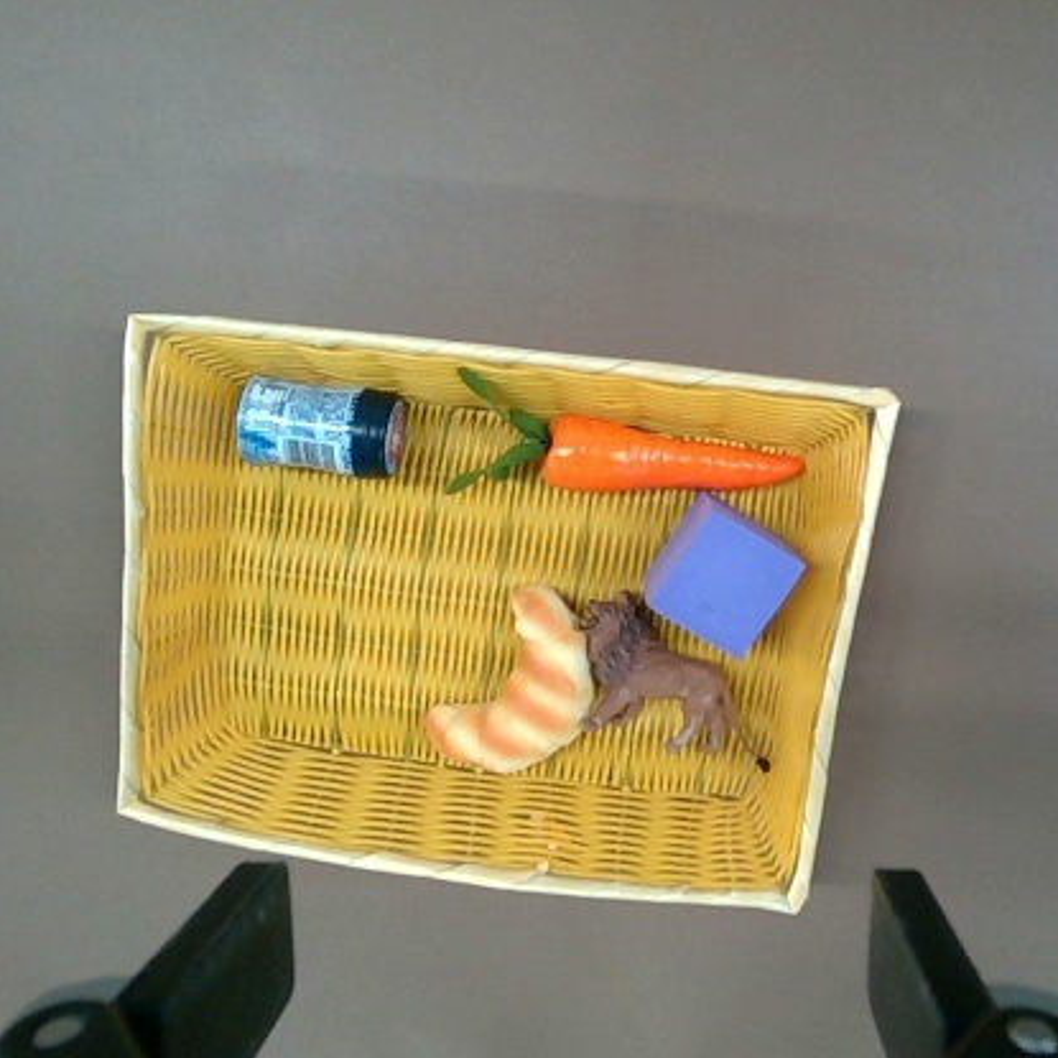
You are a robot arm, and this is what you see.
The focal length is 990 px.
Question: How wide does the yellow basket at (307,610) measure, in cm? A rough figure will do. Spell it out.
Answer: Thirty-eight centimetres

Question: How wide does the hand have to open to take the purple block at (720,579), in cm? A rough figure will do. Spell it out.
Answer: Seven centimetres

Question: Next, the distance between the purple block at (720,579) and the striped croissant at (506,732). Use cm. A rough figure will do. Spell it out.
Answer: Fifteen centimetres

